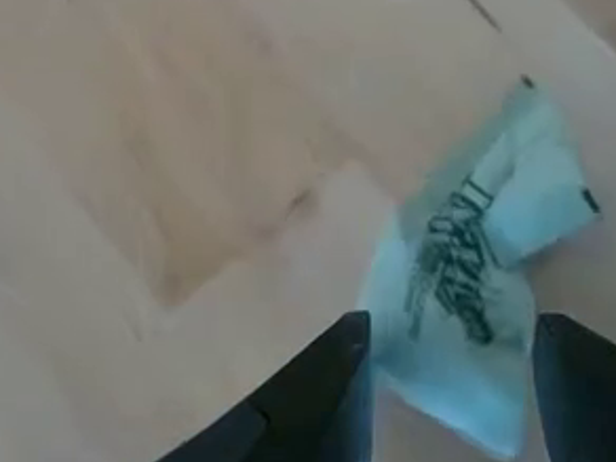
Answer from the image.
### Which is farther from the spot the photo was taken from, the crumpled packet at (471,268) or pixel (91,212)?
pixel (91,212)

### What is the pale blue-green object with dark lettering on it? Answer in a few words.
A crumpled packet

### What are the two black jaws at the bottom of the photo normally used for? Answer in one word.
Gripping

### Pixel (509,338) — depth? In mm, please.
103

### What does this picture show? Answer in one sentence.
A crumpled pale blue-green packet with dark printing lies on a light brown, wood-like surface between two black gripper fingers.

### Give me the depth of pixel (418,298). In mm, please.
106

